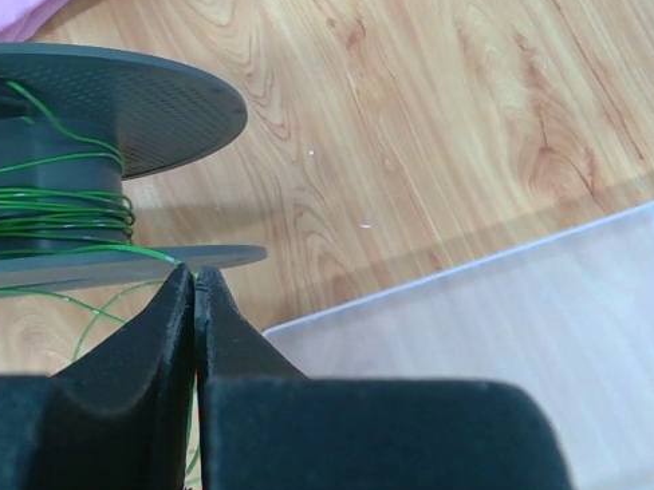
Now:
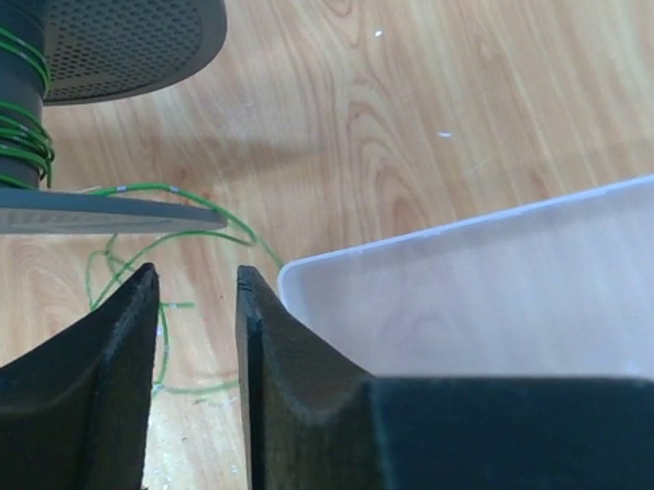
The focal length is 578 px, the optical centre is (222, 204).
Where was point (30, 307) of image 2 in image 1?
hidden
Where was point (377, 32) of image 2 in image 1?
[310, 152]
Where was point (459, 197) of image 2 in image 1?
[380, 272]
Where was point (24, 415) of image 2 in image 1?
on the gripper
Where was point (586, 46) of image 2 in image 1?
[455, 159]
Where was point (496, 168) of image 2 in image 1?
[404, 249]
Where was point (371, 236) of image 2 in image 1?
[319, 307]
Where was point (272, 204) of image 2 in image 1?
[241, 285]
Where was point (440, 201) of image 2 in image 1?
[366, 276]
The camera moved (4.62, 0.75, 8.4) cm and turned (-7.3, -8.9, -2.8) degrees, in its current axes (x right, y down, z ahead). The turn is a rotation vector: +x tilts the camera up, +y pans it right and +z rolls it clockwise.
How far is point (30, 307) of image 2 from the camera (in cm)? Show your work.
In image 1: hidden, so can't triangulate
Depth ≈ 33.5 cm
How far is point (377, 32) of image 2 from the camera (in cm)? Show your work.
In image 1: (310, 152)
Lens distortion: small
With the camera's turn undone = (310, 152) rotated by (7.3, 8.9, 2.8) degrees = (412, 80)
Parallax in y = 80 - 32 = 48 px
Pixels from centre = 80 - 204 = -124 px
Depth = (focal length × move down - pixels from centre × move ahead) / parallax = (578 × 0.75 - (-124) × 8.4) / 48 = (433.5 - (-1041.6)) / 48 = 1475.1 / 48 = 30.7 cm
